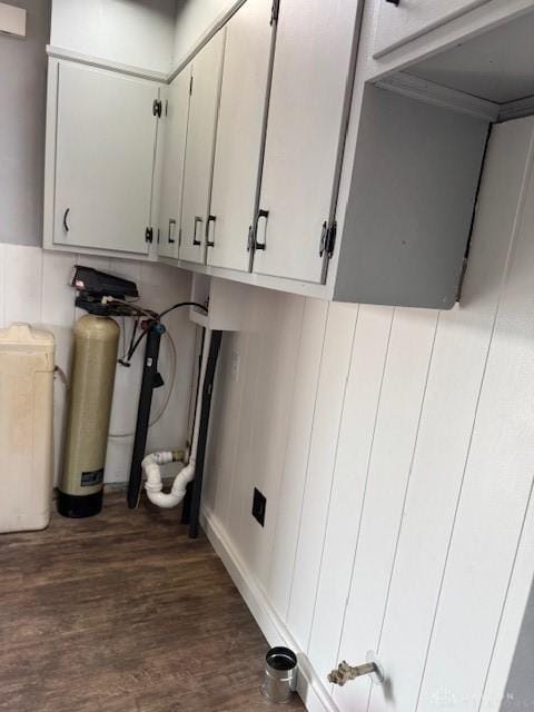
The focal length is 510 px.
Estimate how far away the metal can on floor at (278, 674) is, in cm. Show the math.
Endpoints: (283, 646), (278, 703)
Actual span ≈ 18.6 cm
Span in the image = √((283 - 278)² + (703 - 646)²) = 57 px
Depth = focal length · actual span / span in the image = 510 · 18.6 / 57 = 166.4 cm
